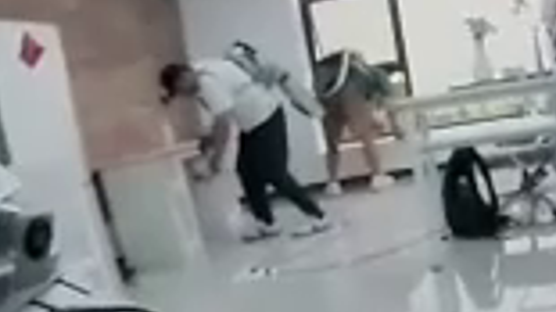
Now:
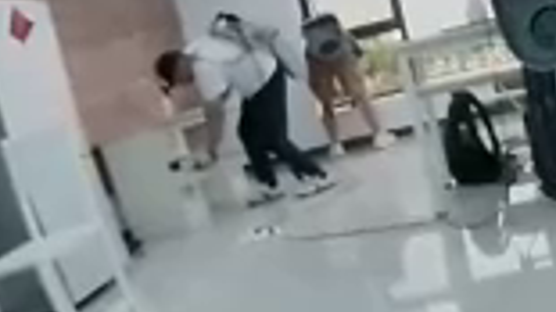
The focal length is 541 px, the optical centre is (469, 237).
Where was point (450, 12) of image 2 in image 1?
[455, 65]
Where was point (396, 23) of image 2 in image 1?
[400, 65]
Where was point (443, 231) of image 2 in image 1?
[436, 279]
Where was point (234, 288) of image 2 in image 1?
out of view
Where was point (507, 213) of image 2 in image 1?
[501, 266]
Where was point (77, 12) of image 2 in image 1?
[85, 37]
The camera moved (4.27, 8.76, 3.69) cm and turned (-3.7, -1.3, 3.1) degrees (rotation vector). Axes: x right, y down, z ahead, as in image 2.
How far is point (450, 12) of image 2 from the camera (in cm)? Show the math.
Same point in image 1: (455, 65)
Lens distortion: too large to triangulate
Depth: about 425.4 cm
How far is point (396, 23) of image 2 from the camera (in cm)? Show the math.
Same point in image 1: (400, 65)
Lens distortion: too large to triangulate
Depth: about 427.9 cm
